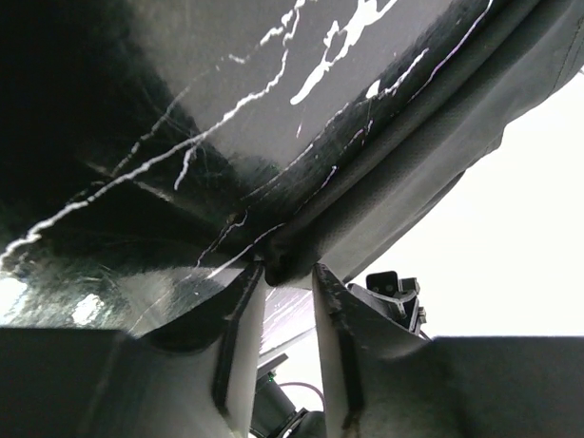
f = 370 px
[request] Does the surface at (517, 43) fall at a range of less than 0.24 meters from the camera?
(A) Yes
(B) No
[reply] A
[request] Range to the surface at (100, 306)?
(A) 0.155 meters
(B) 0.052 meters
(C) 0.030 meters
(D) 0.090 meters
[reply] D
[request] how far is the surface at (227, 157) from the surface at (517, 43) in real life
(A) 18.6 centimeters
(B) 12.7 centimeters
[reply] B
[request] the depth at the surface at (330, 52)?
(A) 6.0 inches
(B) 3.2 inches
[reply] B
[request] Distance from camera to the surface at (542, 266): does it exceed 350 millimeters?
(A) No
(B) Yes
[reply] B
